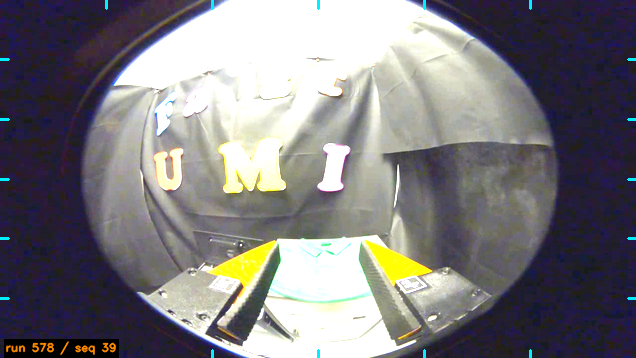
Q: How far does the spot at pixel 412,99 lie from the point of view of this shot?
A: 525 mm
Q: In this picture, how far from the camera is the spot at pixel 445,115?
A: 380 mm
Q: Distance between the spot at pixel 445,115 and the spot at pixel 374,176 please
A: 541 mm
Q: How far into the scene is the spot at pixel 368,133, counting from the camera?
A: 841 mm
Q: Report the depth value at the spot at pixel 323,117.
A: 823 mm
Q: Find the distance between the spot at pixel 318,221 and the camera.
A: 895 mm
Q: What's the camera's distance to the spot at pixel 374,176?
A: 850 mm
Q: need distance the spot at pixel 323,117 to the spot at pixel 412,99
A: 487 mm
